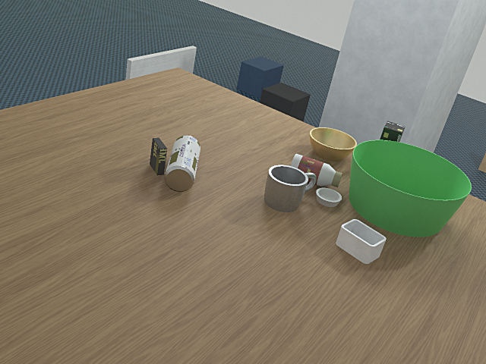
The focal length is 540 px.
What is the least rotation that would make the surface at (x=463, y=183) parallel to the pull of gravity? Approx. 9 degrees
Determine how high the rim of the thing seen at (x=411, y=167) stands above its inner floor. Approx. 91 mm
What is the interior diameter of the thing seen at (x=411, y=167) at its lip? Approx. 222 mm
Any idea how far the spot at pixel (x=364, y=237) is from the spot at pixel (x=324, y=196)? Approx. 145 mm
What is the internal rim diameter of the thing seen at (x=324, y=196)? Approx. 42 mm
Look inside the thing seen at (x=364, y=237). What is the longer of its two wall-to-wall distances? Approx. 61 mm
